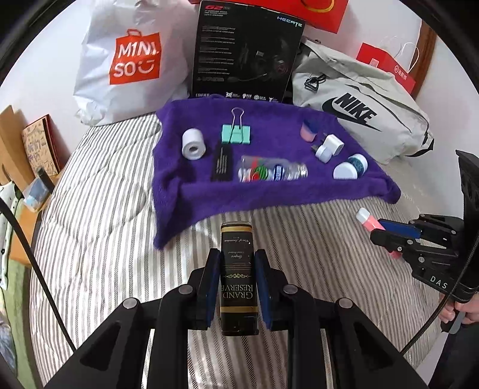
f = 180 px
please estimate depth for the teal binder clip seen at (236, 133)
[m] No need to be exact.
0.25 meters
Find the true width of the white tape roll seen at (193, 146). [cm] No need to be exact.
3 centimeters
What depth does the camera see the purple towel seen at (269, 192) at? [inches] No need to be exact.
7 inches
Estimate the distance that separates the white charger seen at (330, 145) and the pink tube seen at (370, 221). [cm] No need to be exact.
17 centimeters
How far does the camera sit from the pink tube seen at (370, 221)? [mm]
163 millimeters
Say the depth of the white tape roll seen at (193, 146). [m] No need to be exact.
0.22 meters
